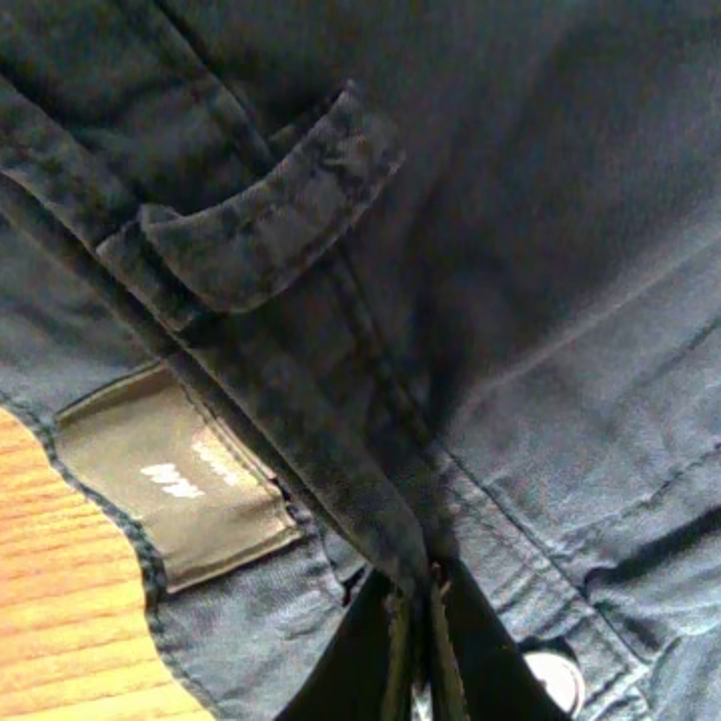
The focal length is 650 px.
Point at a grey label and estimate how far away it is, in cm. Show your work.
Location: (157, 453)
Edges: (103, 391), (244, 561)
Apparent size = sqrt((244 - 103)^2 + (561 - 391)^2) = 221 px
True size ≈ 4.2 cm
Distance = focal length * true size / apparent size = 650 * 4.2 / 221 = 12.4 cm
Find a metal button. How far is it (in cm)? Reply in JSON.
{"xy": [557, 667], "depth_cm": 15.1}
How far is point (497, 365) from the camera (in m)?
0.12
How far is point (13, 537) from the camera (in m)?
0.13
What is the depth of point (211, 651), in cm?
13.4
